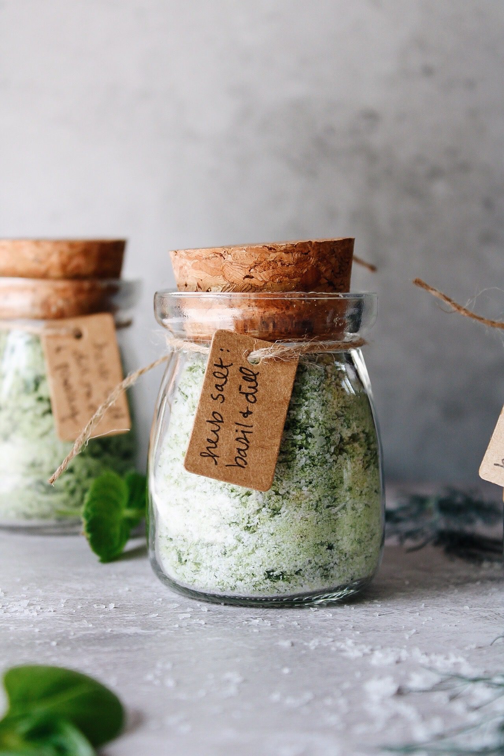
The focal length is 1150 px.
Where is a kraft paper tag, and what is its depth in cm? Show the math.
Location: (239, 414)
Endpoints: (232, 482), (249, 336)
Size in pixels = sqrt((249 - 232)**2 + (482 - 336)**2) = 147 px
True size ~ 3.6 cm
Distance from the camera = focal length * true size / size in pixels = 1150 * 3.6 / 147 = 28.2 cm
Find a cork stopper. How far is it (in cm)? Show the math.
Location: (266, 280)
Endpoints: (180, 289), (349, 282)
Size in pixels = sqrt((349 - 180)**2 + (289 - 282)**2) = 169 px
True size ~ 4.2 cm
Distance from the camera = focal length * true size / size in pixels = 1150 * 4.2 / 169 = 28.6 cm
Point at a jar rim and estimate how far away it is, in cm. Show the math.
Location: (266, 313)
Endpoints: (156, 313), (375, 314)
Size in pixels = sqrt((375 - 156)**2 + (314 - 313)**2) = 219 px
True size ~ 5.5 cm
Distance from the camera = focal length * true size / size in pixels = 1150 * 5.5 / 219 = 28.9 cm
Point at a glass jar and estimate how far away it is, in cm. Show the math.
Location: (309, 470)
Endpoints: (264, 604), (282, 293)
Size in pixels = sqrt((282 - 264)**2 + (604 - 293)**2) = 312 px
True size ~ 7.8 cm
Distance from the camera = focal length * true size / size in pixels = 1150 * 7.8 / 312 = 28.8 cm
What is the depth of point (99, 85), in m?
0.436
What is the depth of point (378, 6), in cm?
42.5
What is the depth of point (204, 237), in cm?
44.4
